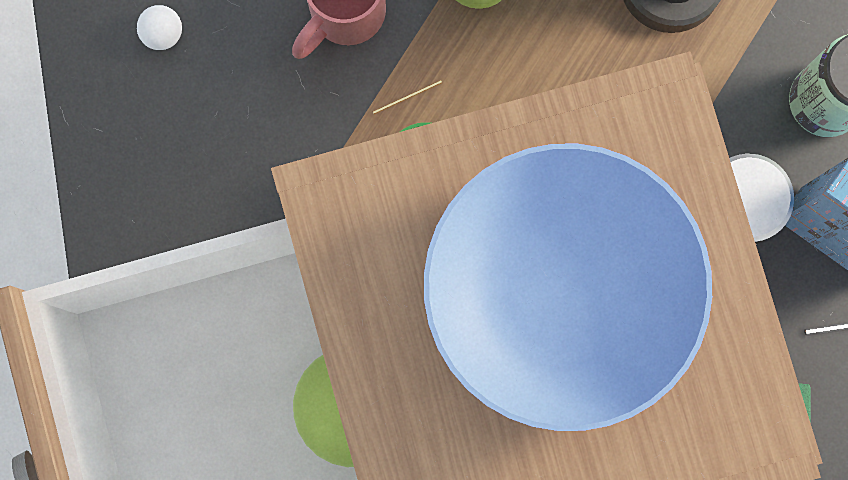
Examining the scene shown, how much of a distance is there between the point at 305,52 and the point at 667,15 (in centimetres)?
32.1

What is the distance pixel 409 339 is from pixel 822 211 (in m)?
0.53

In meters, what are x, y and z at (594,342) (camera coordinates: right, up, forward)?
(0.099, -0.059, 0.963)

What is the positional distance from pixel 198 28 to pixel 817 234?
0.58 metres

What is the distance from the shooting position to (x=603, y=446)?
96.1cm

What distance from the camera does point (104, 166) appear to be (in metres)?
1.49

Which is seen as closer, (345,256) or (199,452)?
(345,256)

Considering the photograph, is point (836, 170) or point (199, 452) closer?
point (199, 452)

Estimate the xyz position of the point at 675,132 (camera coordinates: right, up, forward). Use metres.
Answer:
(0.148, 0.063, 0.981)

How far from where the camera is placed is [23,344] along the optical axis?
3.232 feet

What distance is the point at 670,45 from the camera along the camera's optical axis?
1.50m

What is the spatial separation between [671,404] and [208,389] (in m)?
0.33

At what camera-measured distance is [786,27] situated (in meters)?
1.51

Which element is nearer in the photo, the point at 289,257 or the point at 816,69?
the point at 289,257

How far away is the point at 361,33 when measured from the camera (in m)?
1.47

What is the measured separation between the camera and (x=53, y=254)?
2.34 meters

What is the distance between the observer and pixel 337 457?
1.06 m
